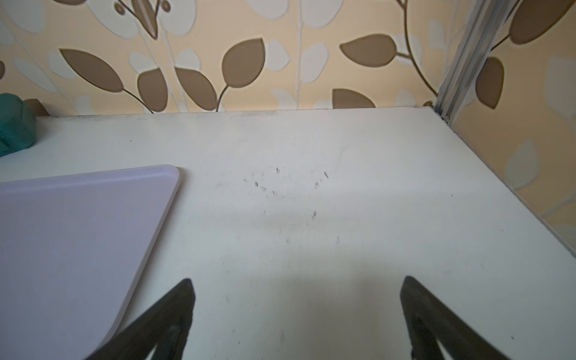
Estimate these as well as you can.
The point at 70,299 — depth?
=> 18.1 cm
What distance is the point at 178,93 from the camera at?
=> 46.5 cm
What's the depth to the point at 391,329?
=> 15.8 cm
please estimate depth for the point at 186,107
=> 48.5 cm
